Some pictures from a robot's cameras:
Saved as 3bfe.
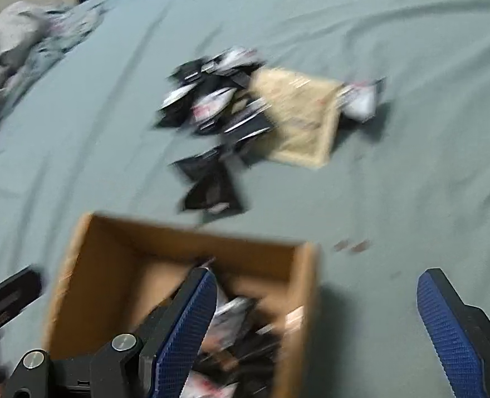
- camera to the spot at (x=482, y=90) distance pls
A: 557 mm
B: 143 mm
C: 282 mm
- C
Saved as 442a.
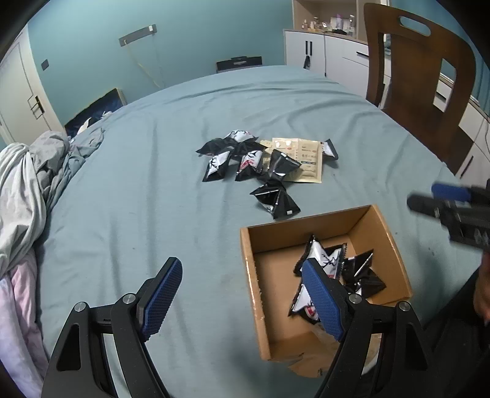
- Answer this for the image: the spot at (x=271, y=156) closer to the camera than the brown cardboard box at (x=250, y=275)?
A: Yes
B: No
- B
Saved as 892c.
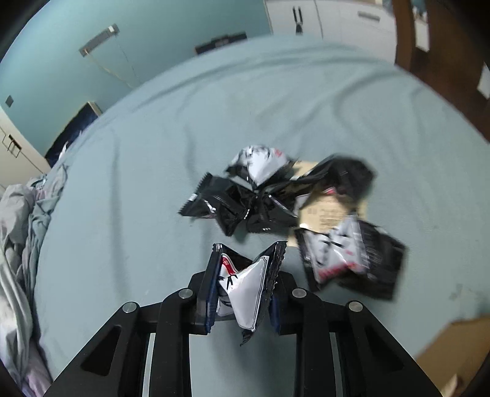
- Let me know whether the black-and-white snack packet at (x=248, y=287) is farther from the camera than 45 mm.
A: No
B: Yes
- B
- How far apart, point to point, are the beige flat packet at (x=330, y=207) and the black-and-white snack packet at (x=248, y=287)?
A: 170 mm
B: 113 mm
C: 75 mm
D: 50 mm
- B
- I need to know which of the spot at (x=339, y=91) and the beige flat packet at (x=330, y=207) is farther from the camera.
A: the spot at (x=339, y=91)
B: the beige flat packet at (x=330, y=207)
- A
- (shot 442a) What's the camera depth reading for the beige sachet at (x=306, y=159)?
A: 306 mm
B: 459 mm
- A
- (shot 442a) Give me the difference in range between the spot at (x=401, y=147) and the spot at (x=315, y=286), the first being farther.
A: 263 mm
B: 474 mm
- A
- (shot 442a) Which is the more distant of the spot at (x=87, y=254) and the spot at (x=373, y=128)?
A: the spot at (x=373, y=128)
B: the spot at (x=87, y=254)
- A
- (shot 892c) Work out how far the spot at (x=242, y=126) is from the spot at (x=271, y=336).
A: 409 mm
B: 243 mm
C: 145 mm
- B
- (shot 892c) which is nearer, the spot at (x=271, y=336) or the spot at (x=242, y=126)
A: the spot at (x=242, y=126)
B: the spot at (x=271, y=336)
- B
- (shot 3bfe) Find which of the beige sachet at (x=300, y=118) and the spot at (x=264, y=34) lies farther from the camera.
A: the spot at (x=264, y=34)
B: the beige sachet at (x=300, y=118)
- A
